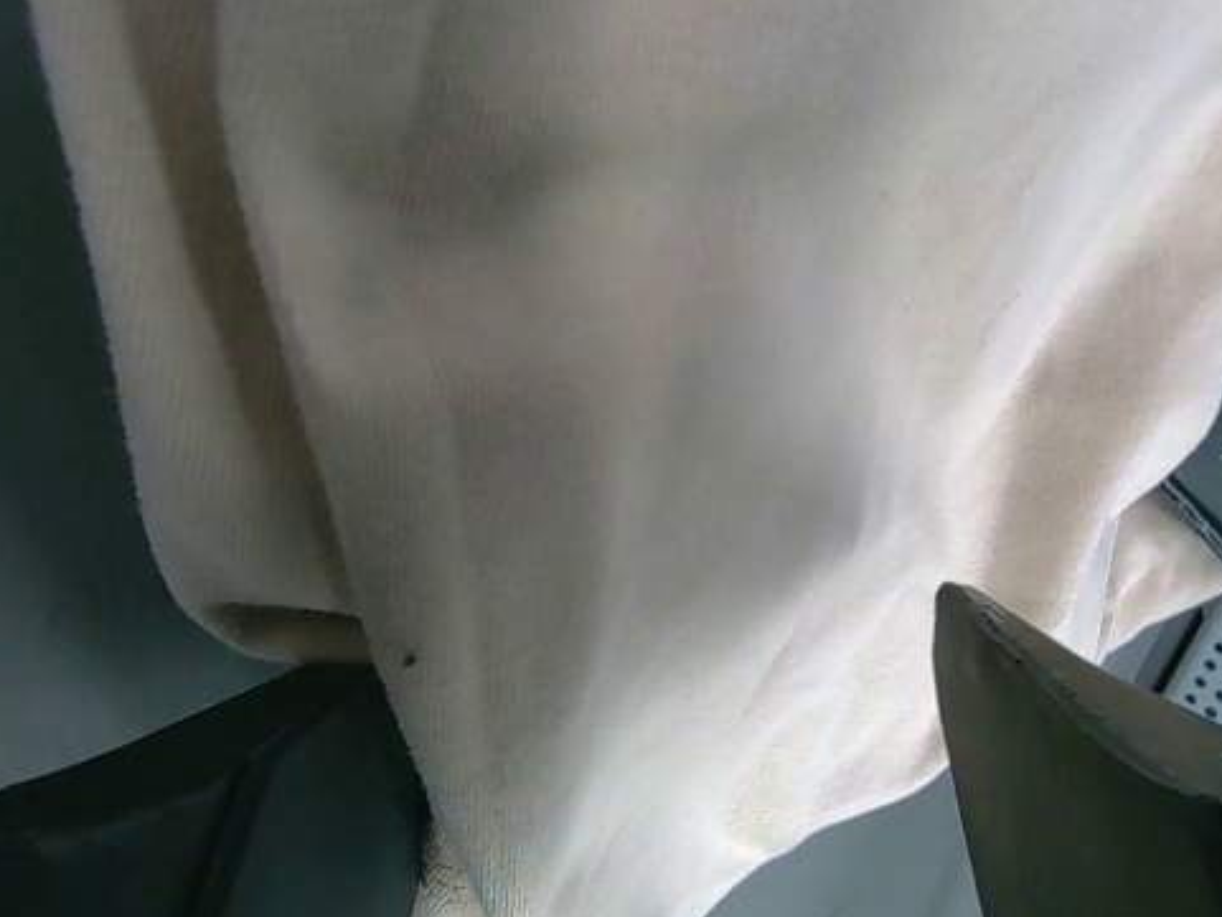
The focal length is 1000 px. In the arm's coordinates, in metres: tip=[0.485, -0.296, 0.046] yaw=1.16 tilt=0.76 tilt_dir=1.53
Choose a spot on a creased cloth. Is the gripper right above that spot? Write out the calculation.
Creased cloth: at (646, 275)
Going straight down, the gripper lands at: (690, 609)
Offset right in the image: about -0.010 m
Offset up in the image: about 0.058 m
Image right, in the arm's axes = (cos(yaw), sin(yaw)) = (cos(1.16), sin(1.16)) = (0.399, 0.917)
Image up, in the arm's axes = (-sin(yaw), cos(yaw)) = (-0.917, 0.399)
Move = offset right * image right + offset up * image up = -0.010 * (0.399, 0.917) + 0.058 * (-0.917, 0.399) = (-0.057, 0.014) m
Goal = tip + move = (0.485, -0.296) + (-0.057, 0.014) = (0.428, -0.282) m
Length of the move = sqrt((-0.057)^2 + 0.014^2) = 0.059 m
Lined up (within 0.02 m)? 0.059 >= 0.02, so no
